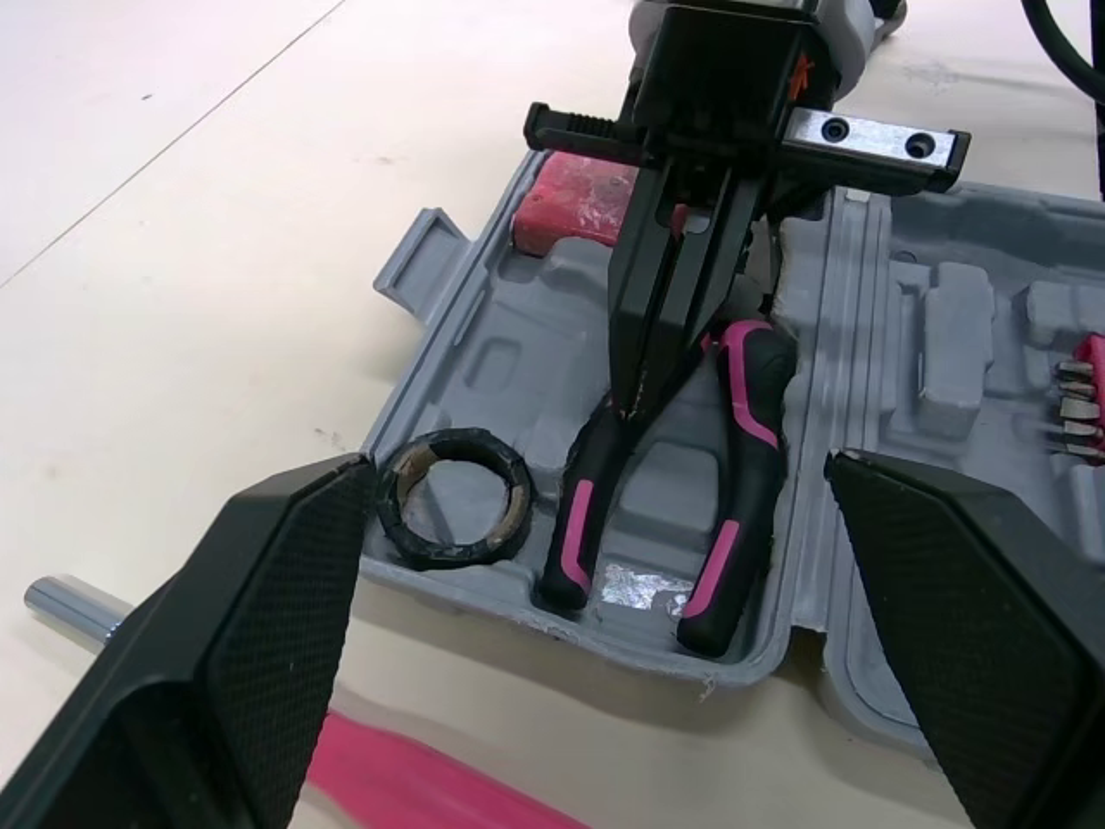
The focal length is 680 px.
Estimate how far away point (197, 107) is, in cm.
36.1
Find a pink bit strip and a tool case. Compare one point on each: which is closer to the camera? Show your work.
Pink bit strip: pixel (715, 565), depth ≈ 16.6 cm
Tool case: pixel (934, 310), depth ≈ 21.4 cm
Compare the depths: 16.6 < 21.4
Answer: pink bit strip
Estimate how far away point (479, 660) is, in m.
0.186
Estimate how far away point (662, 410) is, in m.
0.199
